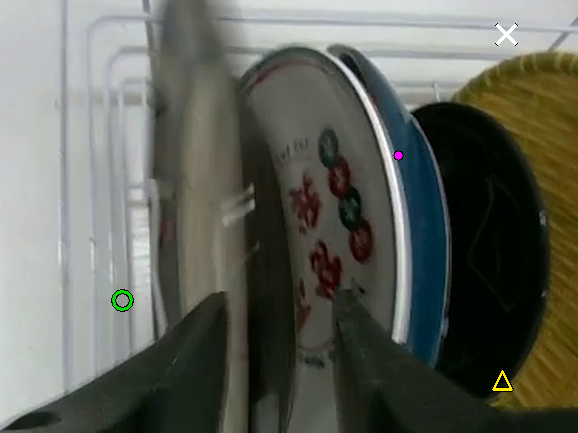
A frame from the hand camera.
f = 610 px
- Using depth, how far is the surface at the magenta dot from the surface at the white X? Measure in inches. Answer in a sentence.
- In the real scene, the surface at the magenta dot and the surface at the white X are separated by 10.9 in, point to point.
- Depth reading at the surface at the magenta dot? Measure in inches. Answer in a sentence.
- The camera depth at the surface at the magenta dot is 8.4 in.
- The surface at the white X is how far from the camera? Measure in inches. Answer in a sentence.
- The surface at the white X is at a depth of 17.2 in.
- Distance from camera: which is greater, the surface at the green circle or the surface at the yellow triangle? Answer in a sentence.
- Depth comparison of the surface at the green circle and the surface at the yellow triangle: the farther is the surface at the green circle.
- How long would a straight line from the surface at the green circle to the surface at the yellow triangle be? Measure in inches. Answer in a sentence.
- The distance from the surface at the green circle to the surface at the yellow triangle is 8.2 in.
